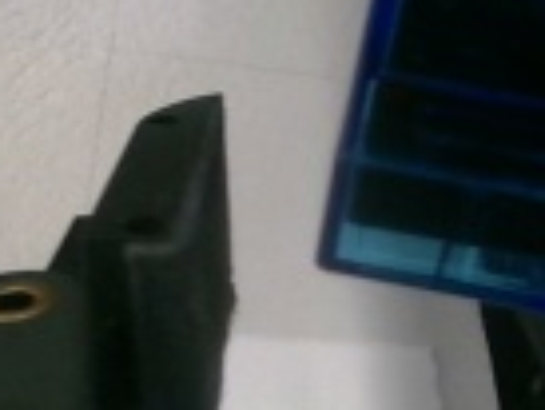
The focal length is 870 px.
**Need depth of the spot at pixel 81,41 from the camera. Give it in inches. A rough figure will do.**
about 11 inches

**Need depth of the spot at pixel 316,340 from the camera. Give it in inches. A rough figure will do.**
about 9 inches

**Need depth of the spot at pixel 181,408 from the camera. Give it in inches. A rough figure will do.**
about 3 inches

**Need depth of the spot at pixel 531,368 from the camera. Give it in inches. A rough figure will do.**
about 9 inches

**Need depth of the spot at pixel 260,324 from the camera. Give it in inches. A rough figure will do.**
about 9 inches

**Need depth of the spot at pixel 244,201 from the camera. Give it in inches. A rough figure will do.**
about 10 inches

